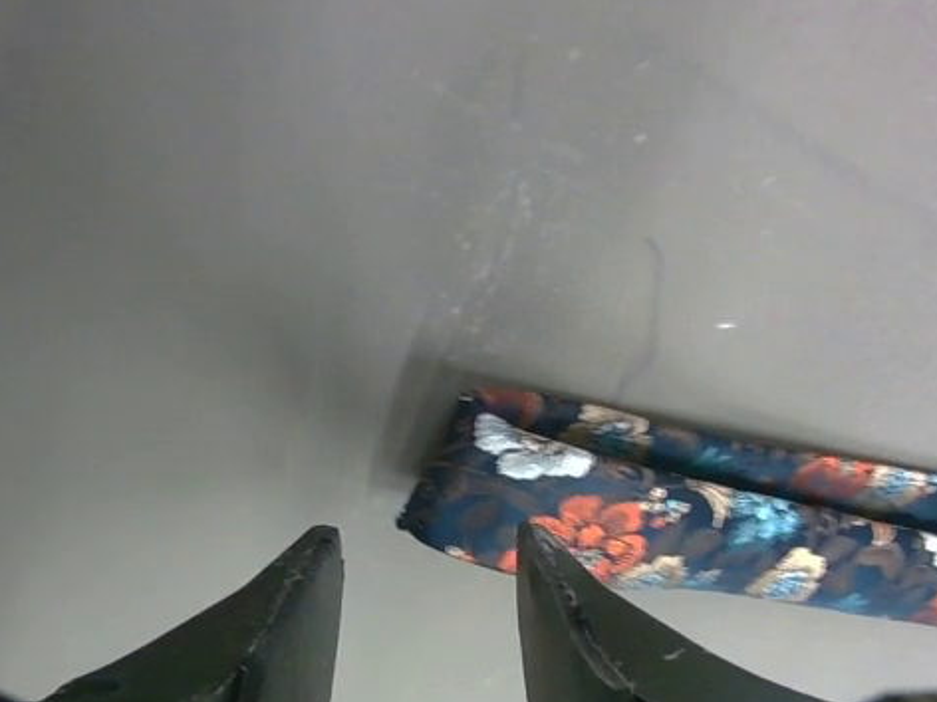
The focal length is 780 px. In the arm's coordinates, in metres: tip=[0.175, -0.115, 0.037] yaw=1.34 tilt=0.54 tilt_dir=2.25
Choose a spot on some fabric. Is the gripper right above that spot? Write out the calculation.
Fabric: pixel (660, 504)
Spot straight below the gripper: (412, 520)
Offset right in the image ≈ 0.056 m
Offset up in the image ≈ -0.005 m (measured parallel to the ground, though from here the point appears above the landing spot)
Image right, in the arm's axes = (cos(yaw), sin(yaw)) = (cos(1.34), sin(1.34)) = (0.229, 0.973)
Image up, in the arm's axes = (-sin(yaw), cos(yaw)) = (-0.973, 0.229)
Move = offset right · image right + offset up · image up = 0.056 · (0.229, 0.973) + (-0.005) · (-0.973, 0.229) = (0.018, 0.053) m
Goal = tip + move = (0.175, -0.115) + (0.018, 0.053) = (0.193, -0.062) m
Distance to move = √(0.018² + 0.053²) = 0.056 m
Lined up (within 0.02 m)? 0.056 ≥ 0.02, so no
